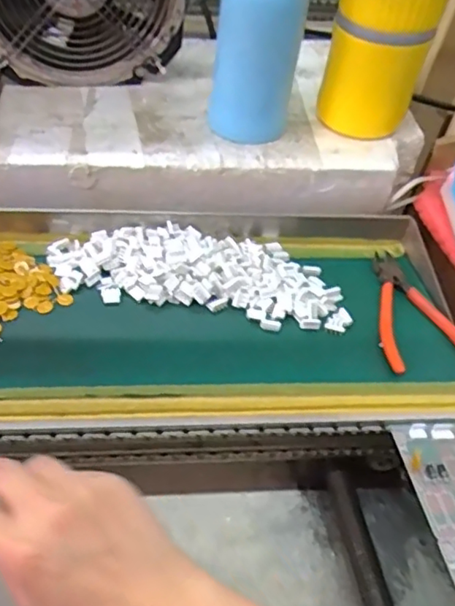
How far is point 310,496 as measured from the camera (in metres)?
0.519

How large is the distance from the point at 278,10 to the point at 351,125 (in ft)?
0.484

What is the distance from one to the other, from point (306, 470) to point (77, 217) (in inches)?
12.07

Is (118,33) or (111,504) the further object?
(118,33)

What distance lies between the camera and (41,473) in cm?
30.3

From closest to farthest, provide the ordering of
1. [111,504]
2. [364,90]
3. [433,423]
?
[111,504] → [433,423] → [364,90]

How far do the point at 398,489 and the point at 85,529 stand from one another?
342mm

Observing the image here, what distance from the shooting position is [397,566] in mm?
488

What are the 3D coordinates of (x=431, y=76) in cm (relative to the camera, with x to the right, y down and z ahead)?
(24.1, -27.1, 71.9)

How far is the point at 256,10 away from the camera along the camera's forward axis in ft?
1.650

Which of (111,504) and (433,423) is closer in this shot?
(111,504)

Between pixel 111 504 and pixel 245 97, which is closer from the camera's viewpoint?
pixel 111 504

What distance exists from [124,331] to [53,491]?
0.632 feet

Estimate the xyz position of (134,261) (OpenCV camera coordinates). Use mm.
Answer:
(-81, -36, 505)

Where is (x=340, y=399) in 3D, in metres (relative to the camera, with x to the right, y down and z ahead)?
(0.084, 0.072, 0.451)

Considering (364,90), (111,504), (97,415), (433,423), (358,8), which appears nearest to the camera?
(111,504)

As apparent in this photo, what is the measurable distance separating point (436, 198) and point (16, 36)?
0.449m

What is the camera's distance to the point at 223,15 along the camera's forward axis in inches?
19.88

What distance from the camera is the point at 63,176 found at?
1.778 feet

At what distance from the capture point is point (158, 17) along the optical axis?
58.0 centimetres

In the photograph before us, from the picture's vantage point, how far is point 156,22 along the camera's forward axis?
1.915 feet

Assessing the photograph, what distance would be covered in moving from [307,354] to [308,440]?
0.071 m

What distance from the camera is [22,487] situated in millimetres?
291
